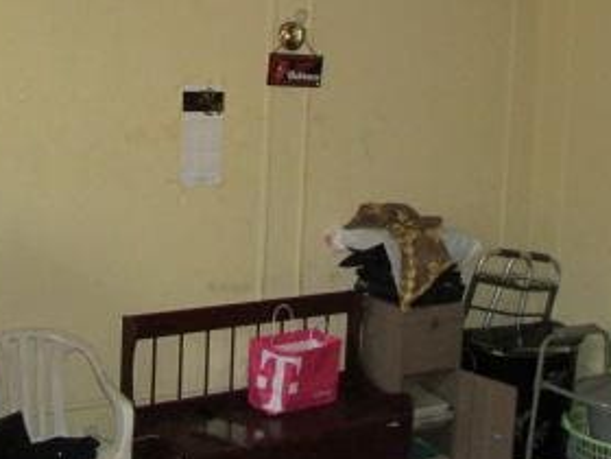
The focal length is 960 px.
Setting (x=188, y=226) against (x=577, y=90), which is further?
(x=577, y=90)

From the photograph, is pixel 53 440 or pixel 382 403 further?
pixel 382 403

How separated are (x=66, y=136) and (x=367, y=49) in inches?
55.8

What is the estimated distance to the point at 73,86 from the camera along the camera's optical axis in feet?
11.2

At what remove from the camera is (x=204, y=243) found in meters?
3.84

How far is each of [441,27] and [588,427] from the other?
5.86ft

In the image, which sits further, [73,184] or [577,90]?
[577,90]

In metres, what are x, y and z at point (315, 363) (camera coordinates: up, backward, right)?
(-0.51, -3.83, 0.03)

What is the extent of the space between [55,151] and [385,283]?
150 cm

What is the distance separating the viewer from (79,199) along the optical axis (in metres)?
3.51

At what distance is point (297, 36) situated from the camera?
12.8 feet

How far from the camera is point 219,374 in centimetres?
399

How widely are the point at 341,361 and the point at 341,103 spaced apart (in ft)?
3.60

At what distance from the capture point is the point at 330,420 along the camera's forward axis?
3772 millimetres

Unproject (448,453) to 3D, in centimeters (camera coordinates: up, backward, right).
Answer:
(-96, -438, 61)

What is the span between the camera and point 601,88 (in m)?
4.49

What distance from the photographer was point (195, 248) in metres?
3.82

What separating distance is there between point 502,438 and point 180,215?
164 centimetres

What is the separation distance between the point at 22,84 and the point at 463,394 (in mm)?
2290

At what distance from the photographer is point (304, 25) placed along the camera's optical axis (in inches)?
155

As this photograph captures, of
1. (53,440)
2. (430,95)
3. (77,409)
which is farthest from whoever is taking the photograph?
(430,95)

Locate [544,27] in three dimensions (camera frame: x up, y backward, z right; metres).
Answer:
(0.98, -4.69, 1.15)

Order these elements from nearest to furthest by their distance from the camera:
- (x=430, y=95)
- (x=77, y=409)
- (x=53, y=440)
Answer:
1. (x=53, y=440)
2. (x=77, y=409)
3. (x=430, y=95)
